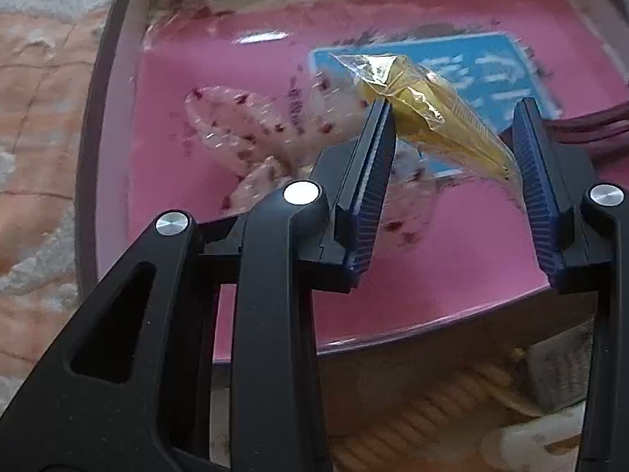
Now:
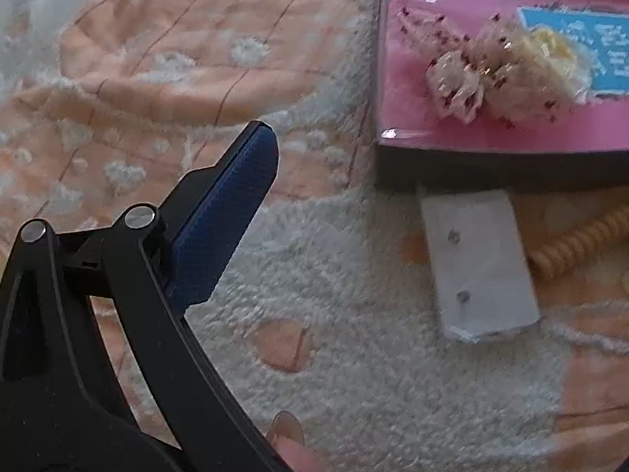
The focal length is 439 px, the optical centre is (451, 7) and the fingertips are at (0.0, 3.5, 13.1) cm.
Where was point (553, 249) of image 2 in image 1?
[374, 440]
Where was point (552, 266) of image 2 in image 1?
[370, 466]
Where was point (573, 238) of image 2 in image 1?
[400, 422]
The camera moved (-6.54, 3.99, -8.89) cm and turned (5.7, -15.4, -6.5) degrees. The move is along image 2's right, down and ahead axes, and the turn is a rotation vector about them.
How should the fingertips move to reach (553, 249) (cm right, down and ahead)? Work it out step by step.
In image 1: (374, 440)
Lens distortion: too large to triangulate
Estimated depth ≈ 16.3 cm
Right of the camera ≈ 4.4 cm
Down from the camera ≈ 10.3 cm
From the fingertips = (right, down, depth) − fingertips = (4.4, 10.3, 16.3) − (0.0, 3.5, 13.1) = (4.4, 6.8, 3.2) cm
Between the fingers? no
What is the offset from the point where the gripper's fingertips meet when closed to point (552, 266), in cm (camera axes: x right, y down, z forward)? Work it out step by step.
In image 1: (370, 466)
Lens distortion: too large to triangulate
Estimated depth ≈ 15.8 cm
Right of the camera ≈ 4.3 cm
Down from the camera ≈ 10.9 cm
From the fingertips = (right, down, depth) − fingertips = (4.3, 10.9, 15.8) − (0.0, 3.5, 13.1) = (4.3, 7.4, 2.7) cm
Between the fingers? no
